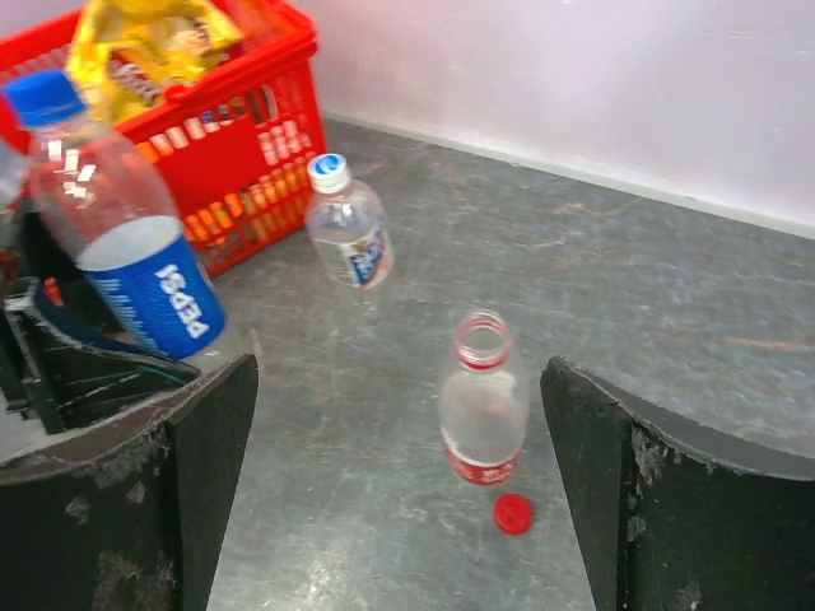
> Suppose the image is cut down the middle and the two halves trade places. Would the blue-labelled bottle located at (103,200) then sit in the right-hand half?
Yes
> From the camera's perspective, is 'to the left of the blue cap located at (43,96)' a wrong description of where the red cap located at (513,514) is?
Yes
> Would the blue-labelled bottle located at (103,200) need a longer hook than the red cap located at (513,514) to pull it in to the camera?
No
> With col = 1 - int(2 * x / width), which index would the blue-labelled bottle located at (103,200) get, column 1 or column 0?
Column 1
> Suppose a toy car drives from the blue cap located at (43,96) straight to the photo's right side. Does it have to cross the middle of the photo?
Yes
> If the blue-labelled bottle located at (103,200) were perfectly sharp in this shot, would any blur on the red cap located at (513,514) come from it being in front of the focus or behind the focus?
Behind the focus
